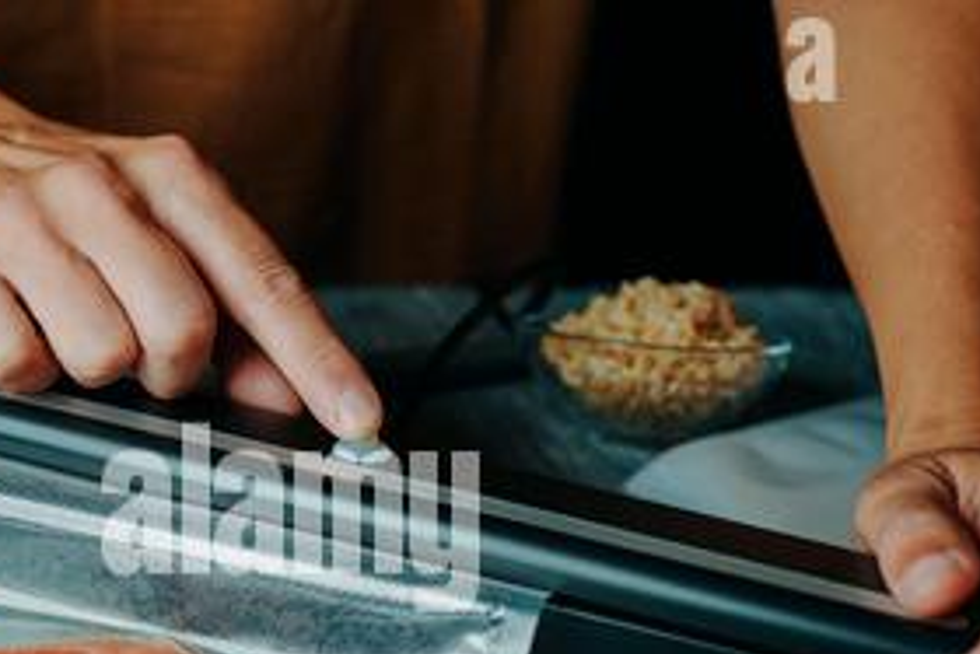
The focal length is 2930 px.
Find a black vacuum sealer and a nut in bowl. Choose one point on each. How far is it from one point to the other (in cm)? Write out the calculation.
Black vacuum sealer: at (589, 554), depth ≈ 80.6 cm
Nut in bowl: at (659, 358), depth ≈ 100.3 cm
Gap across the image ≈ 8.1 cm
Depth gap = 100.3 − 80.6 = 19.7 cm
Straight-line distance = √(gap across the image² + depth gap²) = √(8.1² + 19.7²) = 21.3 cm
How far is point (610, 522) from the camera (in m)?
0.821
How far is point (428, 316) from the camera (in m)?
1.153
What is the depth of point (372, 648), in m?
0.833
